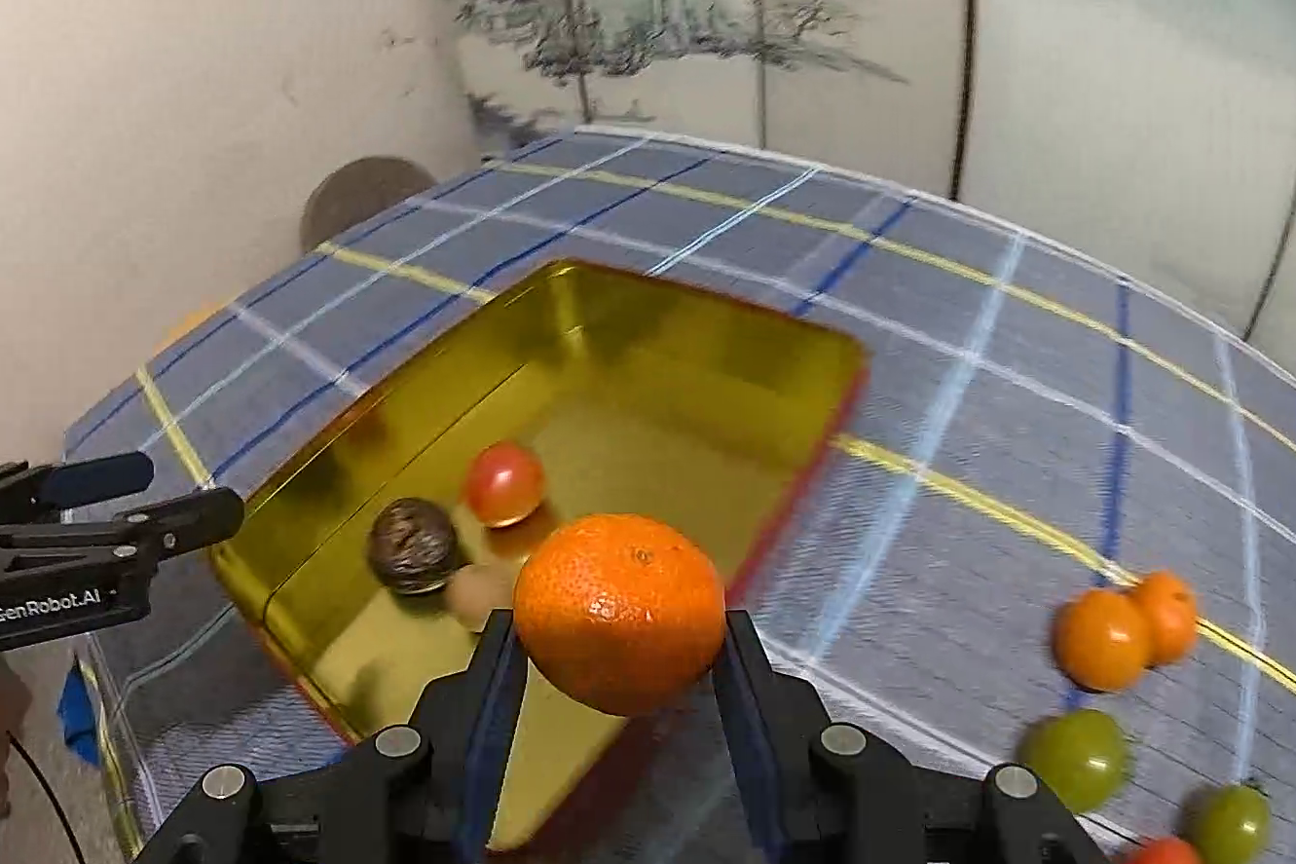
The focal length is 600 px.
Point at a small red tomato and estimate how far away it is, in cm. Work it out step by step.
Location: (504, 485)
Opposite edges: (470, 507), (538, 461)
Size in pixels = sqrt((538 - 470)**2 + (507 - 461)**2) = 82 px
Physical size ~ 3.3 cm
Distance from the camera = focal length * physical size / size in pixels = 600 * 3.3 / 82 = 24.1 cm
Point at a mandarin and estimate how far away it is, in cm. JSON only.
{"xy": [618, 604], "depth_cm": 10.1}
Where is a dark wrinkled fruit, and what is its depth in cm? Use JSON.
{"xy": [413, 547], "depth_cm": 21.8}
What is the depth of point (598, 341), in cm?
32.8
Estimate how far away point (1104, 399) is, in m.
0.261
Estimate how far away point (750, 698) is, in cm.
8.8
